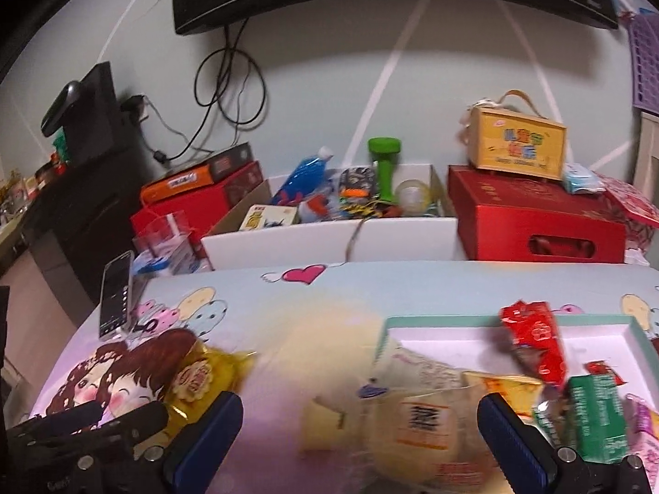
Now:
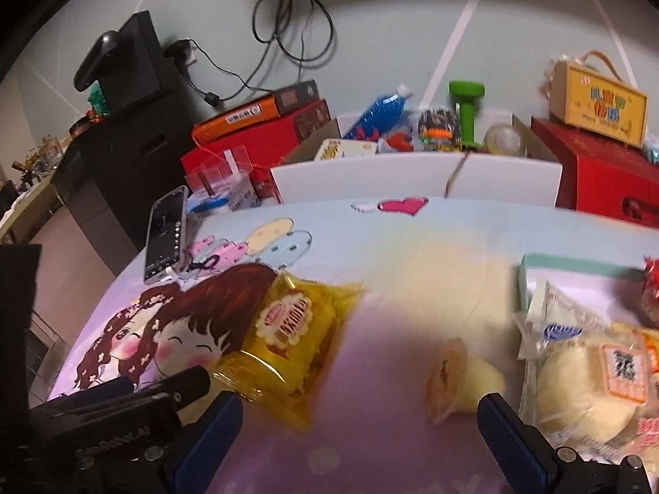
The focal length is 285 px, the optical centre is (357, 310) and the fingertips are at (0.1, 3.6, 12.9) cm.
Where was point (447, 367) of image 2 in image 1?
[304, 416]
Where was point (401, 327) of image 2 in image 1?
[283, 384]
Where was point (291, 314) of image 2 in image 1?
[197, 376]
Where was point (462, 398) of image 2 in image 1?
[313, 440]
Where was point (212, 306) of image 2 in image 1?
[151, 364]
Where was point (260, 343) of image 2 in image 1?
[175, 397]
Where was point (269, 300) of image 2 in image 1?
[184, 365]
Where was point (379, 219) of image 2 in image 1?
[281, 289]
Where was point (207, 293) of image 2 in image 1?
[147, 354]
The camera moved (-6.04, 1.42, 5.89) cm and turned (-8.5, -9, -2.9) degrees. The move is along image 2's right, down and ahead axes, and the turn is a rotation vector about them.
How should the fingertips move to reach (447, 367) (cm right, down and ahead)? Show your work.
Match in image 1: (304, 416)
Lens distortion: too large to triangulate
Depth by eye ≈ 15.1 cm
Right of the camera ≈ 5.1 cm
Down from the camera ≈ 3.1 cm
From the fingertips = (right, down, depth) - fingertips = (5.1, 3.1, 15.1) - (0.1, 3.6, 12.9) = (5.0, -0.5, 2.2) cm
Would the fingertips close on that exact spot? no
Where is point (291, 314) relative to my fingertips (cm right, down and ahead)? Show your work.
Match in image 1: (197, 376)
Lens distortion: too large to triangulate
Depth by eye ≈ 16.9 cm
Right of the camera = (x - centre x) · depth / focal length = (291 - 357) · 16.9 / 285 = -3.9 cm
Down from the camera = (y - centre y) · depth / focal length = (314 - 310) · 16.9 / 285 = 0.2 cm
From the fingertips = (right, down, depth) - fingertips = (-3.9, 0.2, 16.9) - (0.1, 3.6, 12.9) = (-4.0, -3.4, 4.0) cm
Would the fingertips close on that exact spot? no
